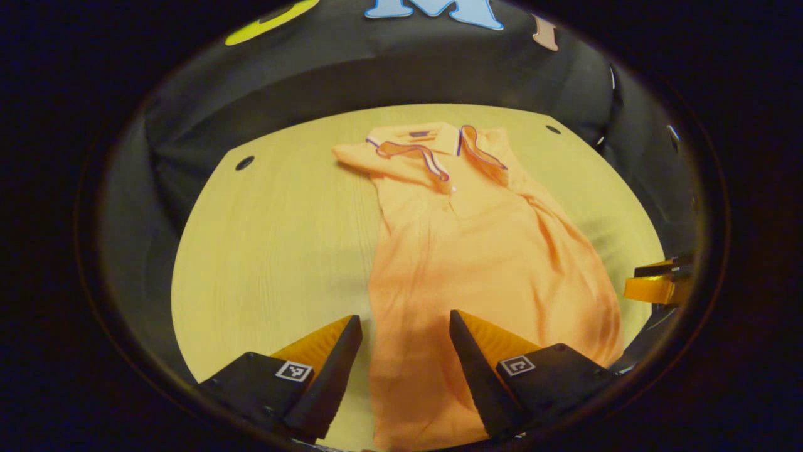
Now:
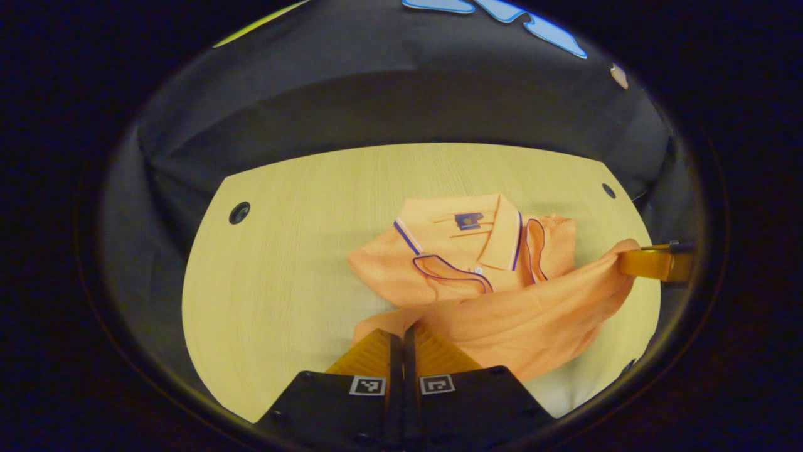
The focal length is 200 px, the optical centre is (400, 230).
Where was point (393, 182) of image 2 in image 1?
[365, 129]
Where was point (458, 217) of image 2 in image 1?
[411, 133]
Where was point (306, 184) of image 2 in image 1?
[297, 140]
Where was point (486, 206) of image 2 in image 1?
[432, 128]
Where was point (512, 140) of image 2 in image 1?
[461, 99]
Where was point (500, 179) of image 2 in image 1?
[451, 121]
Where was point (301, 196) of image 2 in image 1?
[293, 147]
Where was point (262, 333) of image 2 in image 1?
[246, 237]
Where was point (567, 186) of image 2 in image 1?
[515, 125]
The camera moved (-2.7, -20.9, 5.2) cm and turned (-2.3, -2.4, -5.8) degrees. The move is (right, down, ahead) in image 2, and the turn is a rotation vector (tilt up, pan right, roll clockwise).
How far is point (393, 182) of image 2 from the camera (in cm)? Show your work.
Match in image 1: (365, 129)
Lens distortion: too large to triangulate
Depth ≈ 38.3 cm
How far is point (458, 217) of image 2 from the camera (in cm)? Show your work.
Match in image 1: (411, 133)
Lens distortion: too large to triangulate
Depth ≈ 31.6 cm
